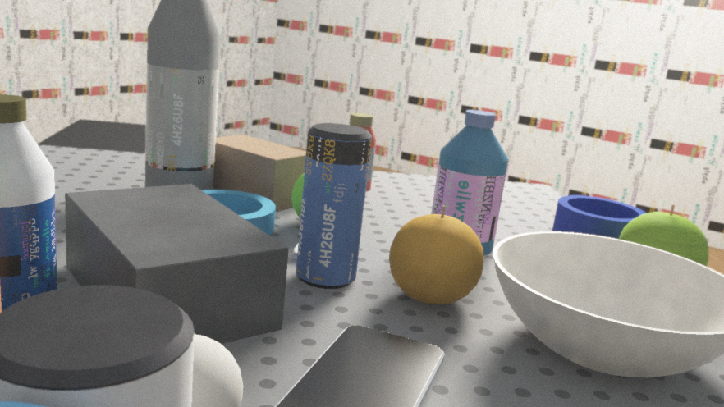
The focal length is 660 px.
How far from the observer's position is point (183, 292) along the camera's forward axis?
42.5 cm

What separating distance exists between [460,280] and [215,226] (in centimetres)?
19.4

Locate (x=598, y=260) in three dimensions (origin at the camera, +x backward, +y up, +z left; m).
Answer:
(-0.579, -0.050, -0.207)

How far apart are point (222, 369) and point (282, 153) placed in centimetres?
45.2

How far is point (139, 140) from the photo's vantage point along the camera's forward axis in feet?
5.893

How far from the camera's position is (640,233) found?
2.029 ft

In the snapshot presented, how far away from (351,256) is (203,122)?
26.4cm

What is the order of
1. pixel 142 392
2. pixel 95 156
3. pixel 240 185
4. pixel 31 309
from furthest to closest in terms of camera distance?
pixel 95 156 → pixel 240 185 → pixel 31 309 → pixel 142 392

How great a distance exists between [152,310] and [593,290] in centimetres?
42.2

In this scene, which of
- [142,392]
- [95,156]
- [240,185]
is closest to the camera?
[142,392]

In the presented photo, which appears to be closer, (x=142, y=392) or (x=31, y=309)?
(x=142, y=392)

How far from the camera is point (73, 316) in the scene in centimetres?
24.4

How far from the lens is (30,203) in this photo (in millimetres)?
413

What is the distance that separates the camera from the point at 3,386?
0.690 ft

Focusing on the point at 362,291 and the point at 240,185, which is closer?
the point at 362,291

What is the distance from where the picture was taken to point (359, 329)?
479 mm

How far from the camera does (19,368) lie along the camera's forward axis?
0.691 ft

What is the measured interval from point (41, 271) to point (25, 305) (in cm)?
20.1

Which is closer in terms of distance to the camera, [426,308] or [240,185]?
[426,308]

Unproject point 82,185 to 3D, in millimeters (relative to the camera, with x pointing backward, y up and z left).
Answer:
(-769, 21, 325)

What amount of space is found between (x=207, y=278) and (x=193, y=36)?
34.3 cm

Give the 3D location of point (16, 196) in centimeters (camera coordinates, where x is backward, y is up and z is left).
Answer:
(-40.5, 0.4, 21.2)

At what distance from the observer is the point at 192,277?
0.426 meters
